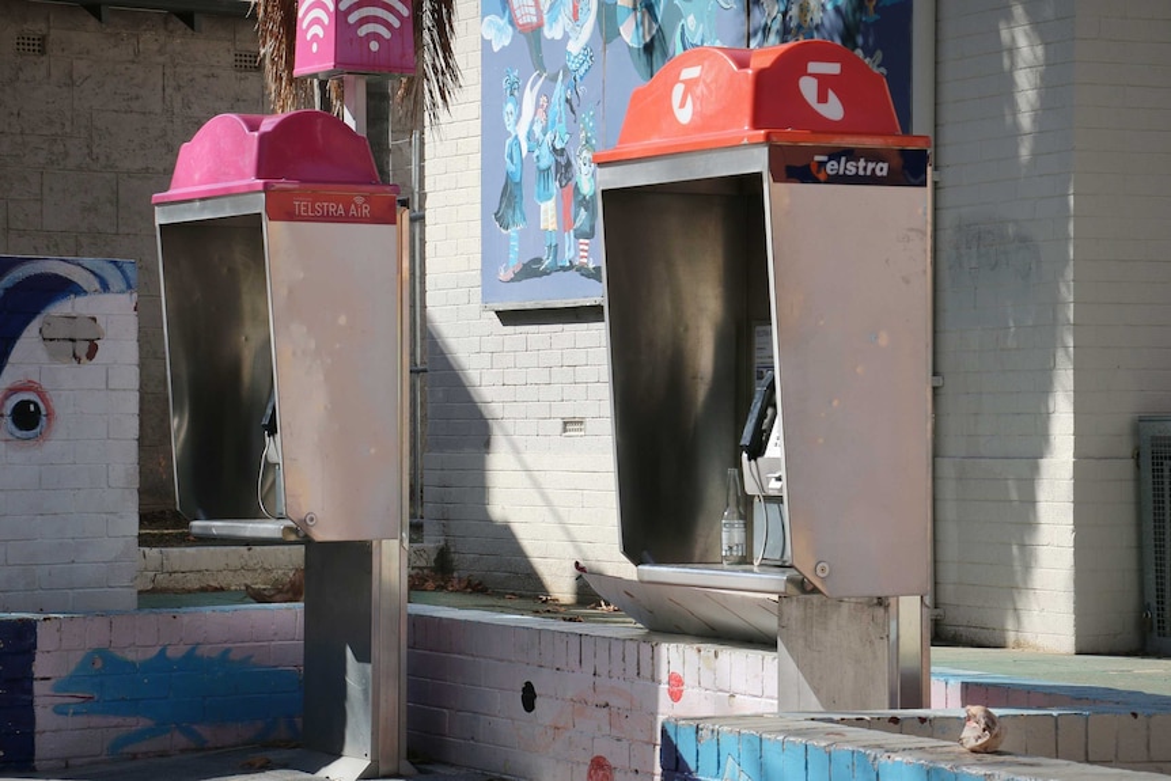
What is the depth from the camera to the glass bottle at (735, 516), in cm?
962.4
